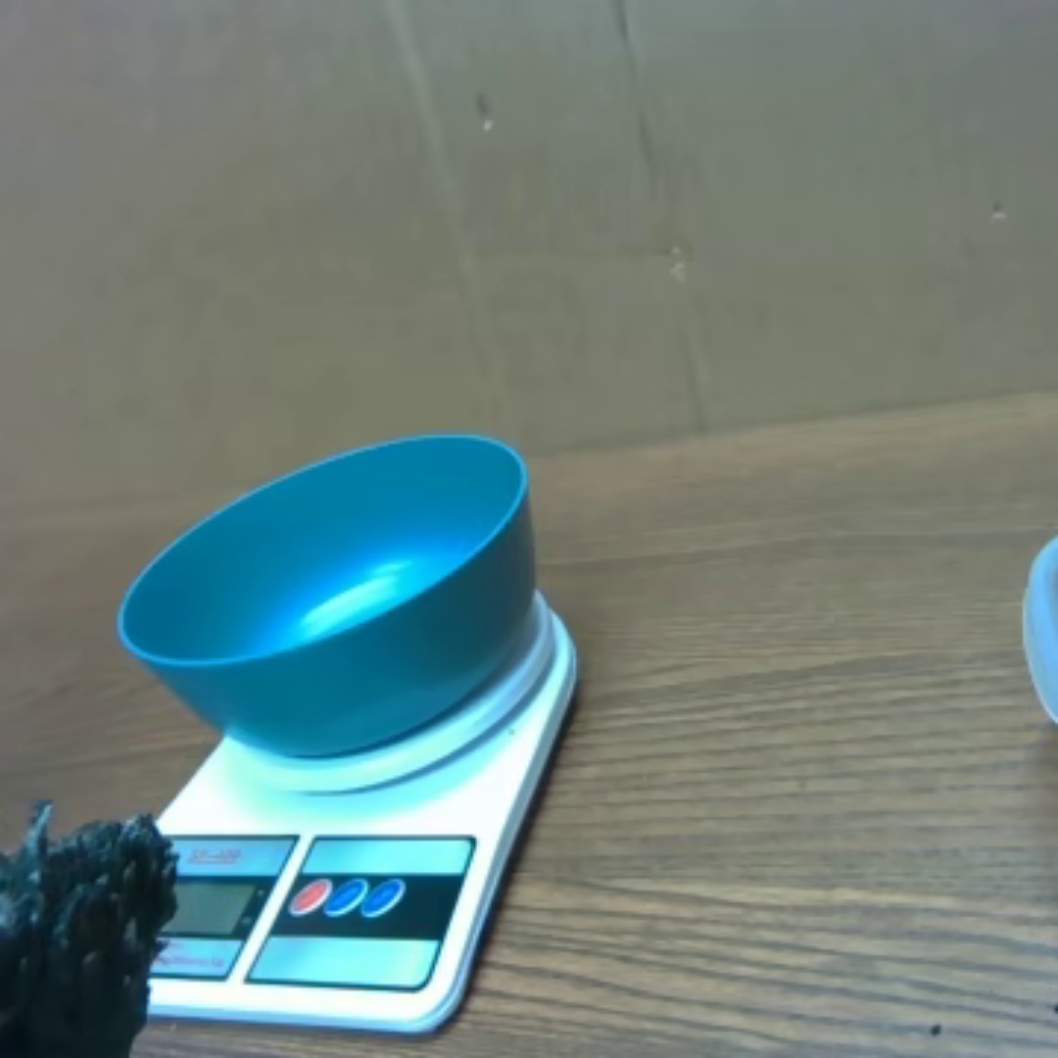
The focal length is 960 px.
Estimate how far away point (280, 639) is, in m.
0.442
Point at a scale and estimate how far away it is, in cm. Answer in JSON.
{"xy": [342, 850], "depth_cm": 34.3}
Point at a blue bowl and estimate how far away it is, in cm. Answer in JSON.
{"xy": [324, 553], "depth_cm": 46.1}
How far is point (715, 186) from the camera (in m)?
0.568
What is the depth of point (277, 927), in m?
0.323
